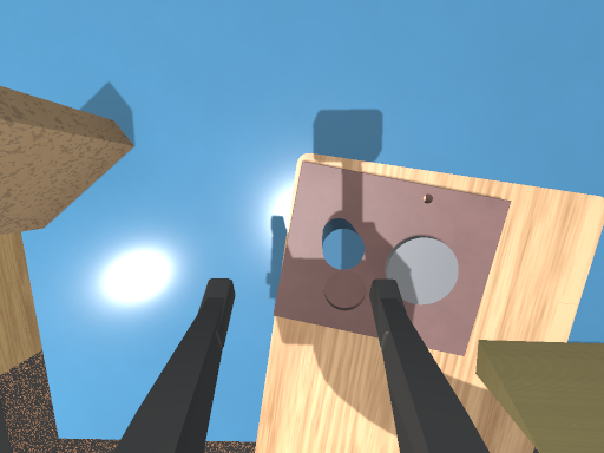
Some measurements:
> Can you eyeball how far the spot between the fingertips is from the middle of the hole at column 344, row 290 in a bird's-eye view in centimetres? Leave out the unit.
4.7
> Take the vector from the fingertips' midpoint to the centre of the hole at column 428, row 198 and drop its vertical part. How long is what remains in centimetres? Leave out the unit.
9.2
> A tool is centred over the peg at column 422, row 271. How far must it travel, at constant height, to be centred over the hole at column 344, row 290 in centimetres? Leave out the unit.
5.9
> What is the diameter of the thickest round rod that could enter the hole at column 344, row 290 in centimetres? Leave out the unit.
3.3
